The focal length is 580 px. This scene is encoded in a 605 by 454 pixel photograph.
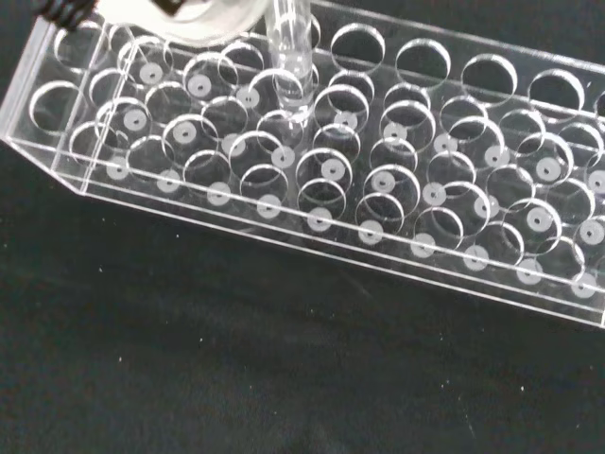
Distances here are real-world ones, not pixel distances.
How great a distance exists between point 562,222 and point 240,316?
0.497 ft

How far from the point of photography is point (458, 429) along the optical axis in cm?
24.6

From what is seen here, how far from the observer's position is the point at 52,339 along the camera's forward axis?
9.96 inches

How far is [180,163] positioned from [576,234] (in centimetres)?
18.3

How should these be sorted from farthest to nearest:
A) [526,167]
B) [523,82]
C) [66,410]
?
[526,167] > [66,410] > [523,82]

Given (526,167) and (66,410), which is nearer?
(66,410)

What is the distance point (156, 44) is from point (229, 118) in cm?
4.9

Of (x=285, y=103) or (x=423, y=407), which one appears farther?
(x=285, y=103)

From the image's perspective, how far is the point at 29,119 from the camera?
0.205 meters

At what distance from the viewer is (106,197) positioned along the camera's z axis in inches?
10.48

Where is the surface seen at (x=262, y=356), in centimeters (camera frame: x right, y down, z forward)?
(-1.9, 5.6, 25.2)

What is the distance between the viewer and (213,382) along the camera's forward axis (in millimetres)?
249

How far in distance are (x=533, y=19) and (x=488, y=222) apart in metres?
0.109

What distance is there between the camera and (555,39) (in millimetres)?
288

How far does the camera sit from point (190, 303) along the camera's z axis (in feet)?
0.843

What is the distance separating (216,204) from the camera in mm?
265

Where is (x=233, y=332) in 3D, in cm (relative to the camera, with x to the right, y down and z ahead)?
(-3.2, 4.6, 25.4)

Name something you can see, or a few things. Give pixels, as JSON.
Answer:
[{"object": "clear plastic rack", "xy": [283, 224]}, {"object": "clear test tube", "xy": [289, 57]}]
